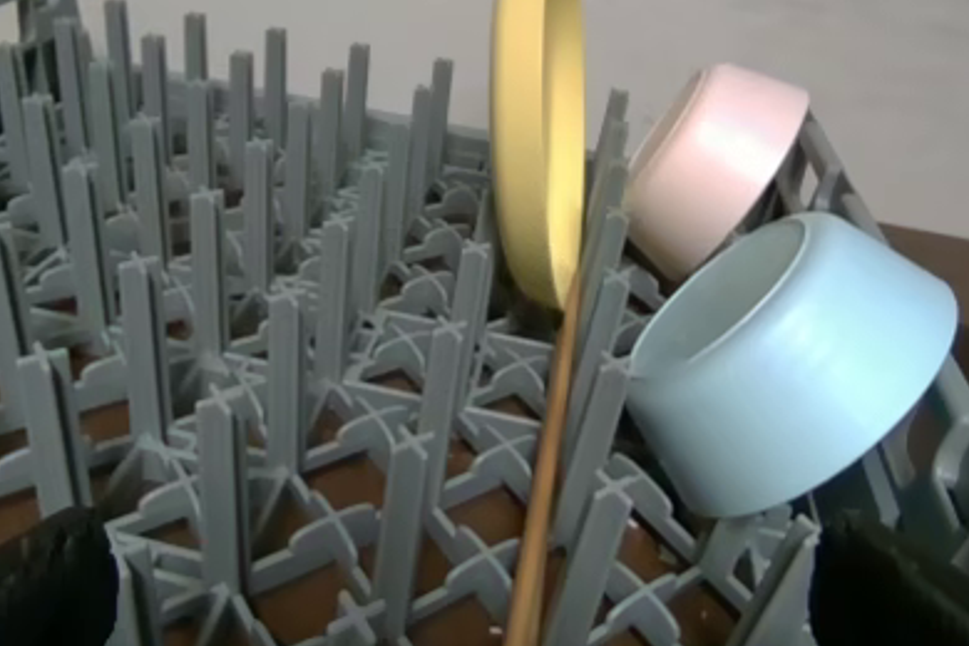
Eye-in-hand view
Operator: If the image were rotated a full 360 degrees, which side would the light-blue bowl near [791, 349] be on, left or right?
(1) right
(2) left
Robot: 1
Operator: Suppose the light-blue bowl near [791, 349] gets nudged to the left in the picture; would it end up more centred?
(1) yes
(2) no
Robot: 1
